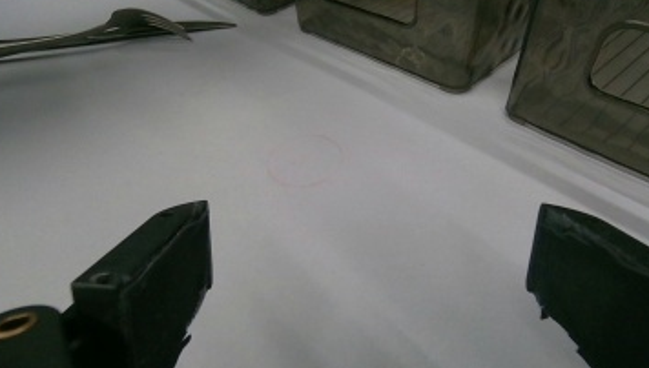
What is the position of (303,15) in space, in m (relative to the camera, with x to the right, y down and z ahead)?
(-0.015, -0.125, 0.296)

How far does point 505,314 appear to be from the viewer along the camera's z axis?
0.446 ft

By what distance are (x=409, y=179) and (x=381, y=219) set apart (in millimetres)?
27

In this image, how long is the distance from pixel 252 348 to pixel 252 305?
0.056 feet

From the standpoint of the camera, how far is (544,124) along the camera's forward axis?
195mm

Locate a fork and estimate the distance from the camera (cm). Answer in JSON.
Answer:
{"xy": [88, 33], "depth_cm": 33.1}

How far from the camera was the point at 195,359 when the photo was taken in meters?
0.138

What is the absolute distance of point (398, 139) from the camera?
20.8 centimetres

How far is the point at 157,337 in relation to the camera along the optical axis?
0.068 metres

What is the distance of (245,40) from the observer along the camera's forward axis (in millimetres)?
308

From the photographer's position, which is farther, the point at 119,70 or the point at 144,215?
the point at 119,70

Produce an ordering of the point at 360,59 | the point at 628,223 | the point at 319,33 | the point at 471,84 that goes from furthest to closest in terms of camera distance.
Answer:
1. the point at 319,33
2. the point at 360,59
3. the point at 471,84
4. the point at 628,223

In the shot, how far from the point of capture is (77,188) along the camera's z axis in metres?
0.209

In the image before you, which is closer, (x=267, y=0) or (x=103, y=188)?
(x=103, y=188)

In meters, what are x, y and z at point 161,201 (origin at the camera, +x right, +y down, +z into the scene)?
(-0.080, 0.009, 0.195)

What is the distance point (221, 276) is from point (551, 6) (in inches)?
6.98

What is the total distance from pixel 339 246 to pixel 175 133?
129 millimetres

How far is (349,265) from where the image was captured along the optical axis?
0.157m
